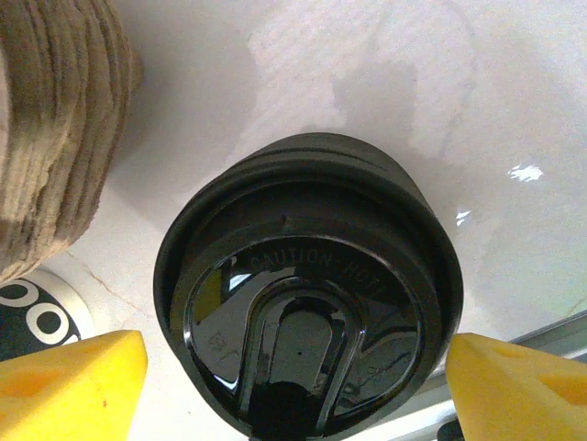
Suppose the image is mirrored top-to-bottom; is the lid at (307, 294) then positioned higher in it than the carrier at (55, 119)?
Options: no | yes
Answer: yes
Would a gripper nudging the carrier at (55, 119) straight to the image's vertical midline push it left or right?
Options: right | left
Answer: right
In top-left-origin pixel coordinates, is the y of the carrier at (55, 119) minus the y of the lid at (307, 294) positive or negative?
Options: positive | negative
Answer: negative
To move the carrier at (55, 119) onto the spot of the lid at (307, 294) by the shortest path, which way does it go in the image, right or left?
Options: right | left
Answer: right
